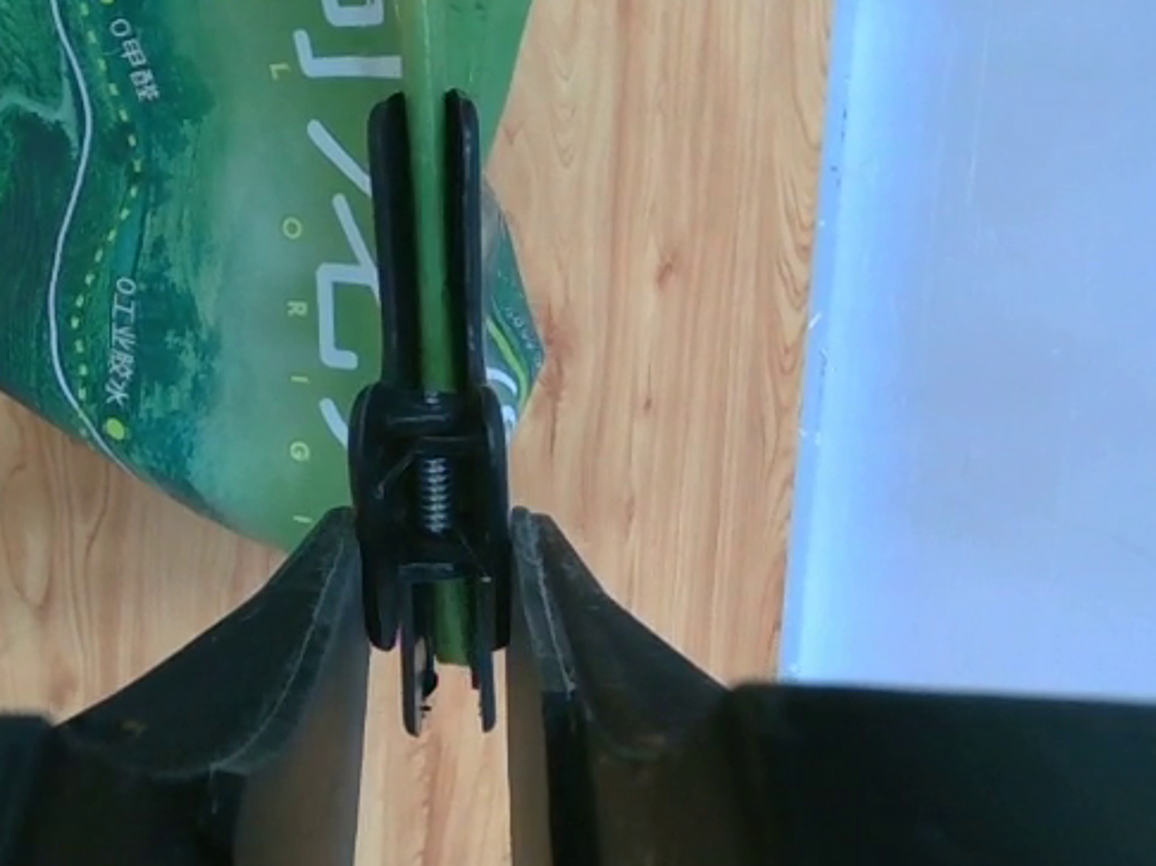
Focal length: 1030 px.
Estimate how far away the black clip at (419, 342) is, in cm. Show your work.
Real size ≈ 7.1 cm
Edge pixels: (403, 97), (439, 630)
Size in pixels = √((439 − 403)² + (630 − 97)²) = 534 px
Distance from the camera = focal length × real size / size in pixels = 1030 × 7.1 / 534 = 13.7 cm
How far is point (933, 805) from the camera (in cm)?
3.3
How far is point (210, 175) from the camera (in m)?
0.184
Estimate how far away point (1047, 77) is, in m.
0.410
